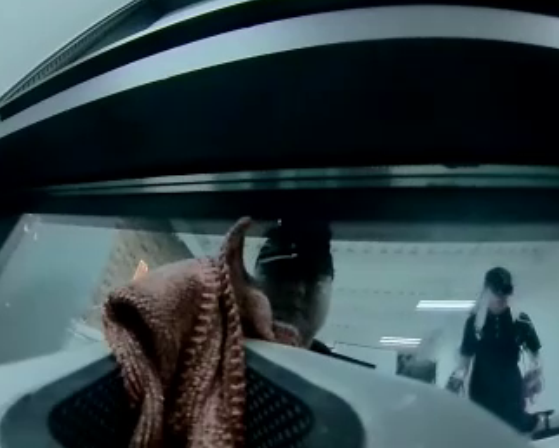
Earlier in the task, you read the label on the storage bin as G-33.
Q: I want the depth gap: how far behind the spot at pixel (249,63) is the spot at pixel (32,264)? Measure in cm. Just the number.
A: 23.1
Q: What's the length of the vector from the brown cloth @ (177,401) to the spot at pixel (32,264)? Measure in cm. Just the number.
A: 50.3
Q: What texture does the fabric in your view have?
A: A bumpy, woven texture
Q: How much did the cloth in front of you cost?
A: I can't tell what the cloth cost from this photo.
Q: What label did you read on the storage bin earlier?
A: The label I read on the storage bin was G-33.
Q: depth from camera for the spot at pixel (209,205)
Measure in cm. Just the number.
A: 20.6
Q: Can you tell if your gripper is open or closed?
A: No, it isn't clear
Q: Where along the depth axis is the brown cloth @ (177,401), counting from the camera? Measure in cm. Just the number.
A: 7.2
